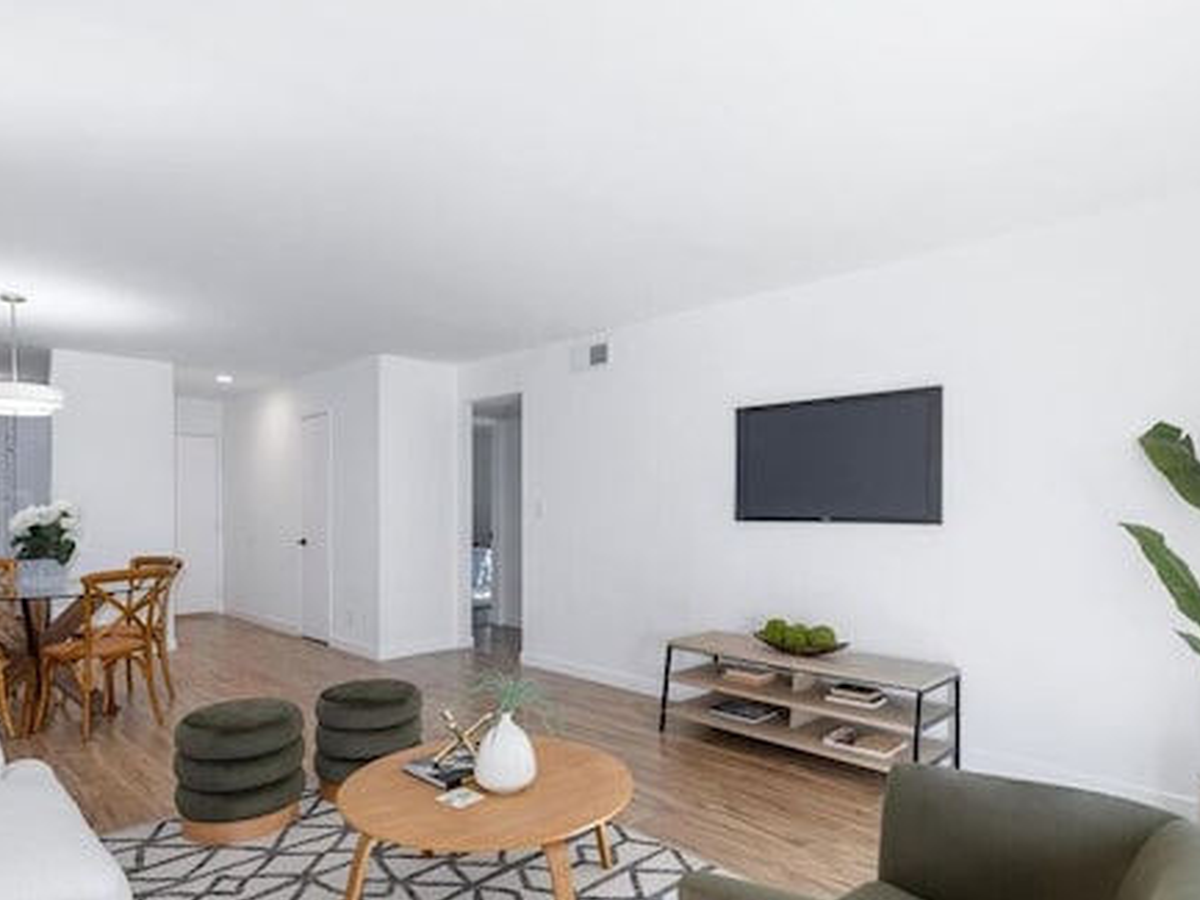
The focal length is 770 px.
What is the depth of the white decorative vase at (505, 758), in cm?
219.9
